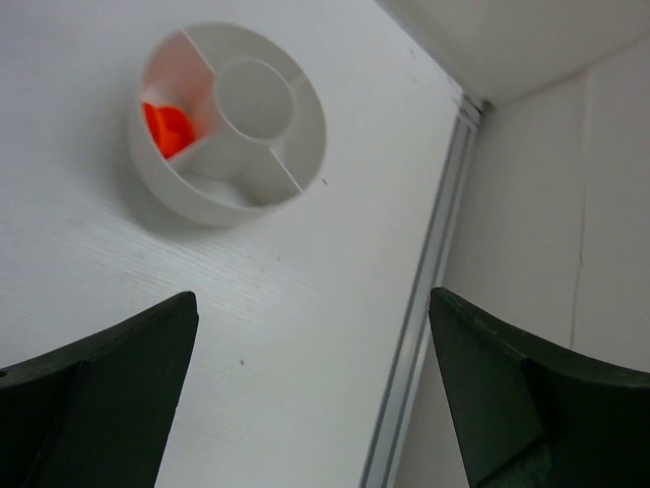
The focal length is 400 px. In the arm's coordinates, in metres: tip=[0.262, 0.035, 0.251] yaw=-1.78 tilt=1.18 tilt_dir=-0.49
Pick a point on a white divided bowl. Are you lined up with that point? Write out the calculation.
White divided bowl: at (249, 101)
Spot straight below the gripper: (174, 322)
Offset right in the image ~ 0.026 m
Offset up in the image ~ 0.168 m
Image right, in the arm's axes = (cos(yaw), sin(yaw)) = (cos(-1.78), sin(-1.78)) = (-0.208, -0.978)
Image up, in the arm's axes = (-sin(yaw), cos(yaw)) = (0.978, -0.208)
Move = offset right * image right + offset up * image up = 0.026 * (-0.208, -0.978) + 0.168 * (0.978, -0.208) = (0.159, -0.060) m
Goal = tip + move = (0.262, 0.035) + (0.159, -0.060) = (0.421, -0.025) m
Length of the move = sqrt(0.159**2 + (-0.060)**2) = 0.170 m
Lined up (within 0.02 m)? 0.170 >= 0.02, so no
